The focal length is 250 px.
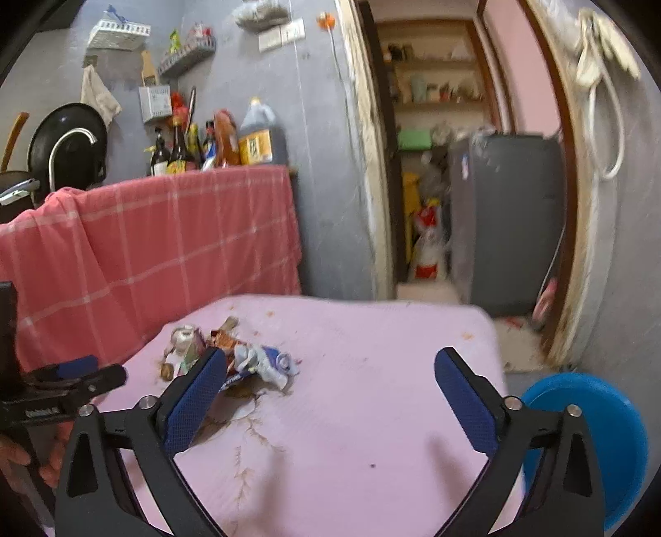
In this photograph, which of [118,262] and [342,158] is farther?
[342,158]

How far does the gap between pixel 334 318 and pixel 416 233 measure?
139.4cm

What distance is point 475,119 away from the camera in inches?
55.92

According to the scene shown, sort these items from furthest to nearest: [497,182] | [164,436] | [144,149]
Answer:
1. [497,182]
2. [144,149]
3. [164,436]

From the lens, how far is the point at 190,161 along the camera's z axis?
66.3 cm

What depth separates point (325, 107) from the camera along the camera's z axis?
62.2 cm

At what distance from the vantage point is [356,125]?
62.1 centimetres

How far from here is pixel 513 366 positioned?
733 millimetres

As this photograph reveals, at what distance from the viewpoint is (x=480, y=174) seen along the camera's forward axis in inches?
32.60

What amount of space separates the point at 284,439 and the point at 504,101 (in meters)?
2.080

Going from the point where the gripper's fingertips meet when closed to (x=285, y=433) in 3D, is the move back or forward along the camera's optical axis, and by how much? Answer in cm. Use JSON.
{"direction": "forward", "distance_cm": 3.2}

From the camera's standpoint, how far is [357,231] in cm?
73.8

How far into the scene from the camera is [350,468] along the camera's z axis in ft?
0.427

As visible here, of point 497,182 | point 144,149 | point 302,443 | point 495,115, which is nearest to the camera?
point 302,443

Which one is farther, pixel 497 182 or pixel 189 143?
pixel 497 182

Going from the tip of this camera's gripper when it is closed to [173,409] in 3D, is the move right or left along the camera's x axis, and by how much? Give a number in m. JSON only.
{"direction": "left", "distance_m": 0.049}

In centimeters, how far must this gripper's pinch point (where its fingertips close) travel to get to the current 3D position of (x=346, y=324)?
19.1

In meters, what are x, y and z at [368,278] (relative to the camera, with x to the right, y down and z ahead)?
(0.126, 0.008, 0.782)

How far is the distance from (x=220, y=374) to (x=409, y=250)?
5.335ft

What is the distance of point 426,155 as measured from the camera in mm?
1419

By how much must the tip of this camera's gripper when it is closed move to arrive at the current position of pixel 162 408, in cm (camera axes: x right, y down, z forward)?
(-5.3, 0.5, -7.1)

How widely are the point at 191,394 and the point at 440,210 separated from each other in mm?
1665

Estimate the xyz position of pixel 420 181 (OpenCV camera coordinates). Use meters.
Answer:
(0.601, -0.612, 1.501)

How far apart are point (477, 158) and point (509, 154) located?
0.156 metres

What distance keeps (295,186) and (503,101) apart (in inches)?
66.06

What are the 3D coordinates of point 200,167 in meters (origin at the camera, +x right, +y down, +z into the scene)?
(-0.414, -0.351, 0.699)
